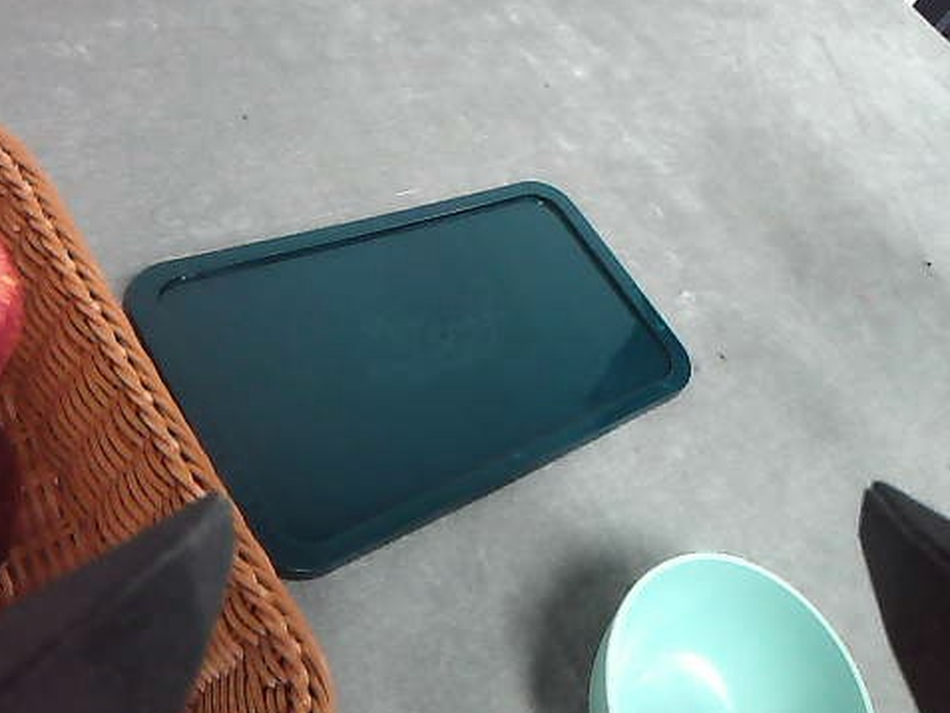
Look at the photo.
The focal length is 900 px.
What is the distance between the camera and the dark teal tray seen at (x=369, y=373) (mm)?
=> The camera depth at the dark teal tray is 437 mm.
Exercise: find the lateral displacement from the fingertips to the light teal bowl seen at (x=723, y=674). Report lengths in mm.
=> The side offset from the fingertips to the light teal bowl works out to 77 mm to the right.
What side-to-side motion aligns the claw with the dark teal tray (mm)?
=> Taken left-right from the claw, the dark teal tray is located 89 mm to the left.
